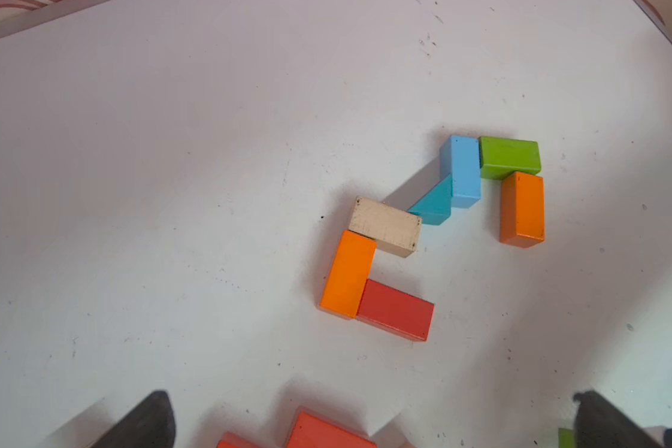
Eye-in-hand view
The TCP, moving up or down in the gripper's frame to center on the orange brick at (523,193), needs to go 8.5 centimetres down.
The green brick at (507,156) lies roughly 32.2 centimetres from the fingertips.
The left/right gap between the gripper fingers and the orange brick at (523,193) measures 14.3 centimetres to the right.
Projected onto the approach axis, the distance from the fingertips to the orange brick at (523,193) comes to 26.4 centimetres.
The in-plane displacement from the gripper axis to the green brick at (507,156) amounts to 13.2 centimetres to the right and 6.0 centimetres down.
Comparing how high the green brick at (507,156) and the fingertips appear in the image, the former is higher.
